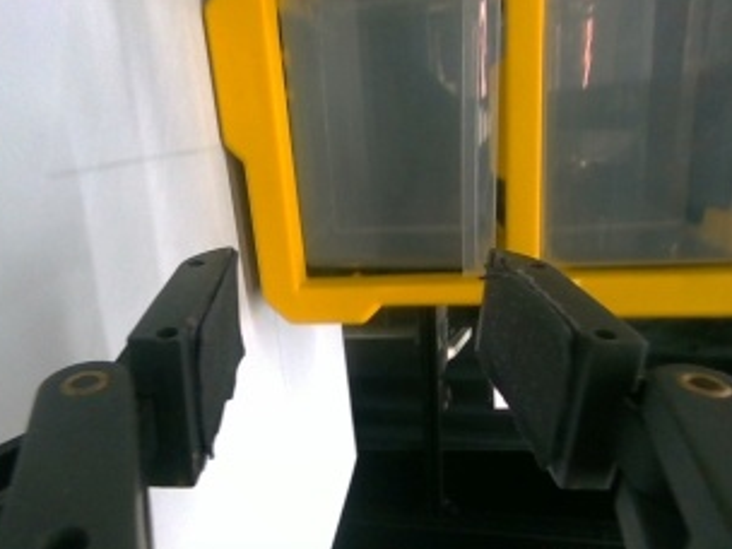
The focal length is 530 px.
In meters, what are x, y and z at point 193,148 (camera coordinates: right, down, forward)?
(-0.061, -0.045, 0.182)

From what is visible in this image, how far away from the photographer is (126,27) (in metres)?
0.143

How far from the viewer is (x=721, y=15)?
0.181m

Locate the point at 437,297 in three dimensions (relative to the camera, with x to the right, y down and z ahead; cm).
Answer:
(2.8, 0.9, 21.3)

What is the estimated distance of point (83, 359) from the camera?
4.82 inches

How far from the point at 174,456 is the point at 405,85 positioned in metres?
0.165

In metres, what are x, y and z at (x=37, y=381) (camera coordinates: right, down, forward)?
(-0.072, 0.023, 0.108)

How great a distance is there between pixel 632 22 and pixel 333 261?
5.39 inches

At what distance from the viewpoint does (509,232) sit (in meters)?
0.206

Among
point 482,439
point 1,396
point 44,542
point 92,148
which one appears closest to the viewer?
point 44,542

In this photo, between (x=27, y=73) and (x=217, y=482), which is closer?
(x=27, y=73)

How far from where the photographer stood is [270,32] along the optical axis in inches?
7.57

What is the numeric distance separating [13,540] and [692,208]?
22.0 cm

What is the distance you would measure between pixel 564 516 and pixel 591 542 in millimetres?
63

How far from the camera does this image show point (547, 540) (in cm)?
108.2

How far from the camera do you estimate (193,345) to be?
7.4cm

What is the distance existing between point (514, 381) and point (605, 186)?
0.132 m

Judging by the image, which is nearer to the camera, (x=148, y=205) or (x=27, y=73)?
(x=27, y=73)

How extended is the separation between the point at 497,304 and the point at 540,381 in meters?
0.021

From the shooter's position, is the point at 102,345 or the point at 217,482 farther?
the point at 217,482

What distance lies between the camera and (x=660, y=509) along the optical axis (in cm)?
6.9

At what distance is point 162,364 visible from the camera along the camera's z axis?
7.1cm

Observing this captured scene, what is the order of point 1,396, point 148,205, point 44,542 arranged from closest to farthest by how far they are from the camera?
point 44,542 < point 1,396 < point 148,205
